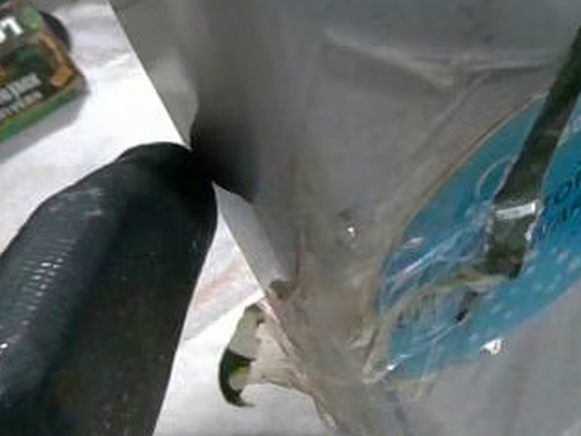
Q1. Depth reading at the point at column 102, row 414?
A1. I'd say 7.1 cm.

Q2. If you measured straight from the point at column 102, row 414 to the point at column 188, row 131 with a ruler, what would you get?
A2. roughly 3.6 cm

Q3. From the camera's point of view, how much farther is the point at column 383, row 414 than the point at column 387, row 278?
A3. The point at column 383, row 414 is farther by 3.1 cm.

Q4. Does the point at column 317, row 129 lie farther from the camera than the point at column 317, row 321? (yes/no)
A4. no

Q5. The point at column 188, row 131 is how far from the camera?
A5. Around 9.4 cm.

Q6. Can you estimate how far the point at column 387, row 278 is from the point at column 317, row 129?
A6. Around 3.2 cm, point to point.

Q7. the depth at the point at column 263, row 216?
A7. The point at column 263, row 216 sits about 9.6 cm away.

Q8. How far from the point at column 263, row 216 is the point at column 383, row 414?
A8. I'd say 5.8 cm.

